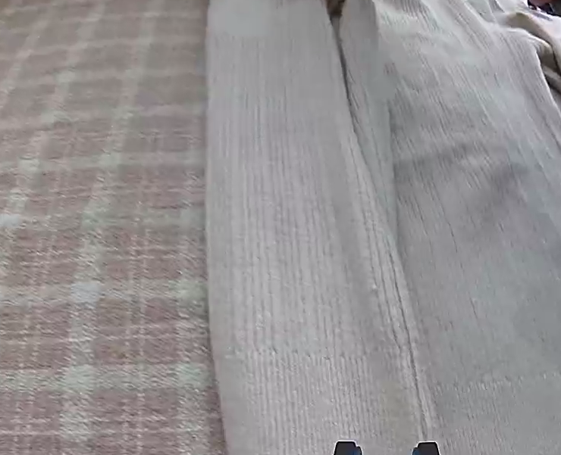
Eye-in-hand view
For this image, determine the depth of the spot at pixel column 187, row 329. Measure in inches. I'd say 7.4 in.
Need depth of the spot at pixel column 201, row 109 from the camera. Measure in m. Roughly 0.262 m from the viewpoint.
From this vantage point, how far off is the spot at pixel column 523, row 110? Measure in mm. Approximately 301 mm.
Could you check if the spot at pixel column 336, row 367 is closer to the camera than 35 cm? Yes.
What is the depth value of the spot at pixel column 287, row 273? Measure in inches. 7.5 in.
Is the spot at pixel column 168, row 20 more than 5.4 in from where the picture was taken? Yes.
